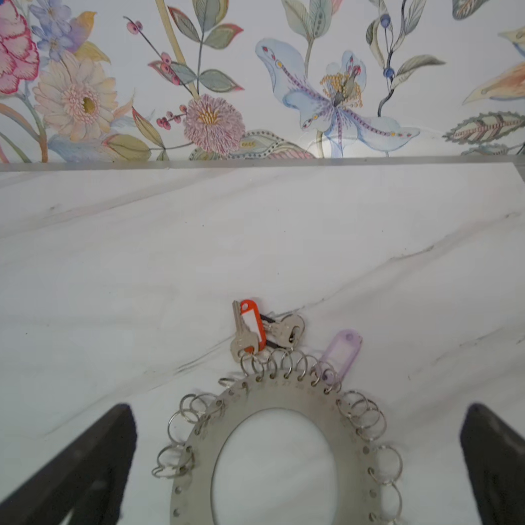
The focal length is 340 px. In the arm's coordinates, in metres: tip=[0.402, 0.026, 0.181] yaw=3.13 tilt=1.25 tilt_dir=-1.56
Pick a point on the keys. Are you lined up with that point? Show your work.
Keys: at (241, 344)
Spot straight below the gripper: (312, 515)
Error right in the image ≈ -0.056 m
Error up in the image ≈ 0.112 m
Image right, in the arm's axes = (cos(yaw), sin(yaw)) = (cos(3.13), sin(3.13)) = (-1.000, 0.012)
Image up, in the arm's axes = (-sin(yaw), cos(yaw)) = (-0.012, -1.000)
Move = error right × image right + error up × image up = -0.056 × (-1.000, 0.012) + 0.112 × (-0.012, -1.000) = (0.055, -0.113) m
Target = tip + move = (0.402, 0.026) + (0.055, -0.113) = (0.457, -0.087) m
Length of the move = √(0.055² + (-0.113)²) = 0.126 m
Lined up (within 0.02 m)? 0.126 ≥ 0.02, so no
